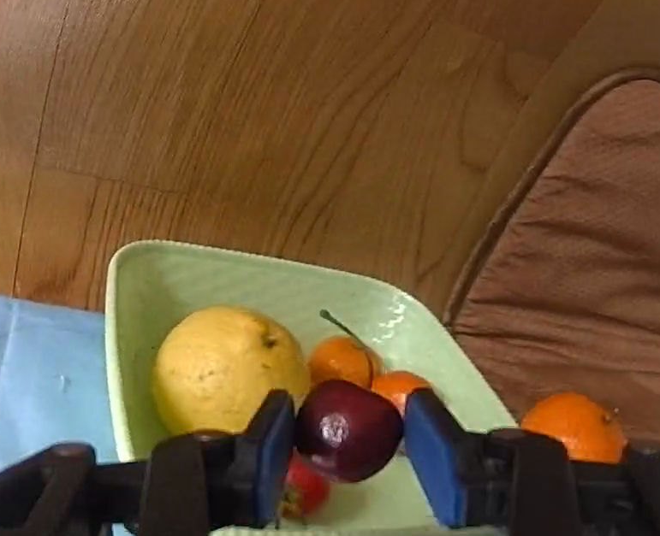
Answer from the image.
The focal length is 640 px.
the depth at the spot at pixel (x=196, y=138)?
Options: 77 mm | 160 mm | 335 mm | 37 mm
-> 335 mm
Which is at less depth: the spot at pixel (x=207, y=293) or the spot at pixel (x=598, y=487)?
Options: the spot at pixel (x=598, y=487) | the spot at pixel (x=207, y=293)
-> the spot at pixel (x=598, y=487)
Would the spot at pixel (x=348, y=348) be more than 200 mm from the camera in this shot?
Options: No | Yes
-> Yes
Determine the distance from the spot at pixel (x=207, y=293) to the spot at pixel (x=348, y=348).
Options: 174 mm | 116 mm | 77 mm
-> 77 mm
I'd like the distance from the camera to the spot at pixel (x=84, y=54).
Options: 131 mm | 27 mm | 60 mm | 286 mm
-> 286 mm
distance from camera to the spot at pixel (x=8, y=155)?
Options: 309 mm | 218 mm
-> 309 mm
